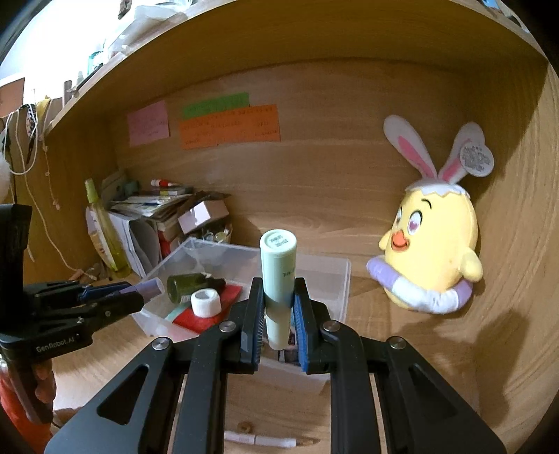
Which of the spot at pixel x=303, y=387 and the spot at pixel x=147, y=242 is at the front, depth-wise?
The spot at pixel x=303, y=387.
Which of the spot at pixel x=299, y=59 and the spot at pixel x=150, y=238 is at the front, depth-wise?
The spot at pixel x=299, y=59.
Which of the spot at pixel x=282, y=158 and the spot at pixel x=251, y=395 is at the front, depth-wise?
The spot at pixel x=251, y=395.
